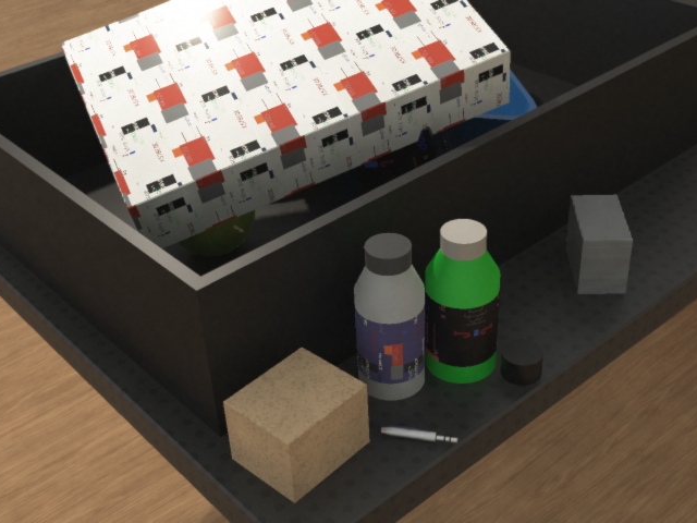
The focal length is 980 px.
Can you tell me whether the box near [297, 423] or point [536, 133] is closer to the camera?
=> the box near [297, 423]
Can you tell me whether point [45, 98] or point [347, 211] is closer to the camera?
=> point [347, 211]
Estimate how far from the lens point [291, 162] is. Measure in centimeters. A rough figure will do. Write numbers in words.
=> seventy-two centimetres
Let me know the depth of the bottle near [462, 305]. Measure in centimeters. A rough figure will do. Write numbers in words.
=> sixty-four centimetres
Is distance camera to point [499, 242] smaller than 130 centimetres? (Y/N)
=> Y
